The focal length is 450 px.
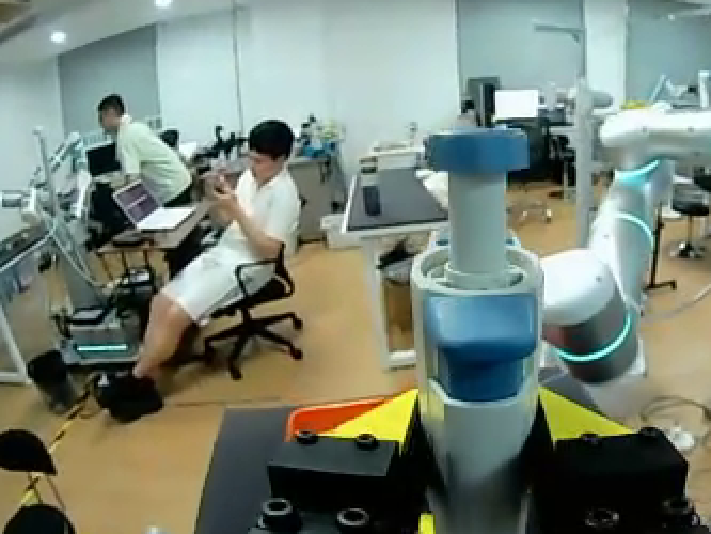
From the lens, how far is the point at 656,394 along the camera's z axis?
1.597 meters

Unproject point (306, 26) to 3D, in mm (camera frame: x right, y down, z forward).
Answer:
(-688, -2664, 4633)

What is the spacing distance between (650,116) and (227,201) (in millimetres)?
1842

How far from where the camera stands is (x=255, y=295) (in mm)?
2300

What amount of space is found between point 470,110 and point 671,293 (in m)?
3.491

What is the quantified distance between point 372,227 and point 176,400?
1378 mm

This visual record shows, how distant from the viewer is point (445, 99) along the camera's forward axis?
16.516ft

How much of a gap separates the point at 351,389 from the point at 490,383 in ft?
6.922

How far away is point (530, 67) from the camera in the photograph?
16.015 ft

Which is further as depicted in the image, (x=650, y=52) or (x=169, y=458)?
(x=650, y=52)

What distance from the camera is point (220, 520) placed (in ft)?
1.994

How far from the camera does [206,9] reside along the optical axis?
4534 mm

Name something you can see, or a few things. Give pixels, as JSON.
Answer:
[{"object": "white-and-blue pipette", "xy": [475, 334]}]

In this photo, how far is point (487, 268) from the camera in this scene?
3.25 inches

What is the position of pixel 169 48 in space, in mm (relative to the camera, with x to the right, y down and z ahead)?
(-2428, -2514, 4763)

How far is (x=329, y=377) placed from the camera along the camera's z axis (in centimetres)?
222.9

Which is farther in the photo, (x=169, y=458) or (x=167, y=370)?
(x=167, y=370)

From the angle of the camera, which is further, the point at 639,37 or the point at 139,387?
the point at 639,37
